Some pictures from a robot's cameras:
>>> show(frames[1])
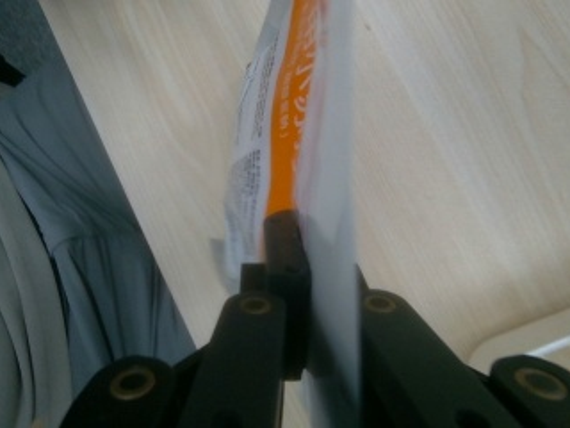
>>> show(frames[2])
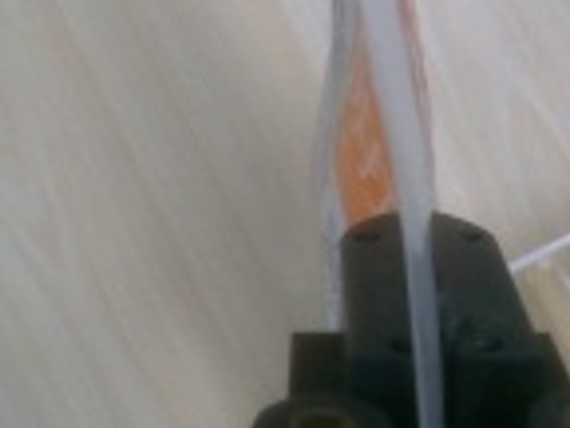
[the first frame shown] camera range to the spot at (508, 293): 22.4 cm.
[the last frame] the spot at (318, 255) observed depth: 33.8 cm.
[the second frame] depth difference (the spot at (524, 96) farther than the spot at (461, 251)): 23.0 cm.
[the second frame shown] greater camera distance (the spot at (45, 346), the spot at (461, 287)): The spot at (45, 346).
